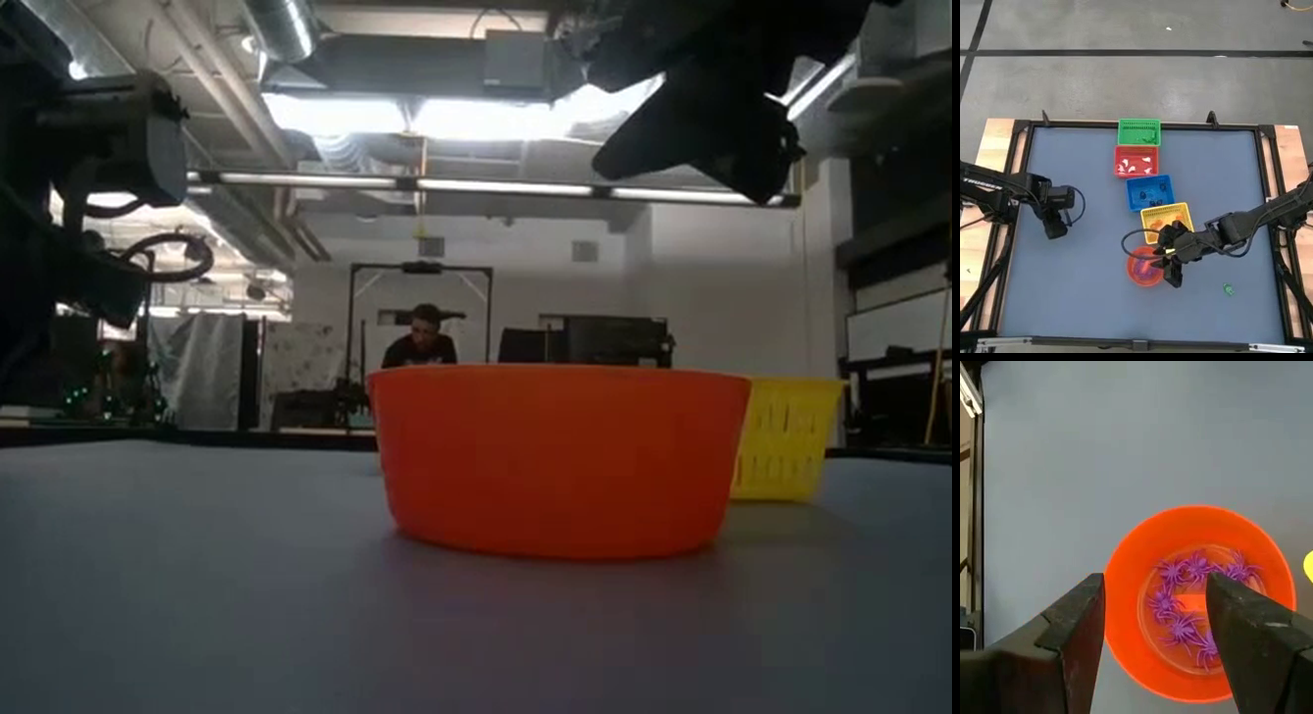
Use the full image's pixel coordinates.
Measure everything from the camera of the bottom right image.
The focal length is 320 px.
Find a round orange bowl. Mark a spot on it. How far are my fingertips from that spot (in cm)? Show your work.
Where the fingertips would meet: pixel (1155, 592), depth ≈ 10.9 cm
Round orange bowl: pixel (1136, 573), depth ≈ 24.1 cm
Forward = object depth − fingertip depth = 24.1 − 10.9 = 13.2 cm
Right of the fingertips ≈ -0.1 cm
Down from the fingertips ≈ 0.8 cm
Total distance = √(forward² + right² + down²) = √(13.2² + (-0.1)² + 0.8²) = 13.2 cm
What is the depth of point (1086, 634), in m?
0.076
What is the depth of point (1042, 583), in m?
0.296
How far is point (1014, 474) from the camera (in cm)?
36.8
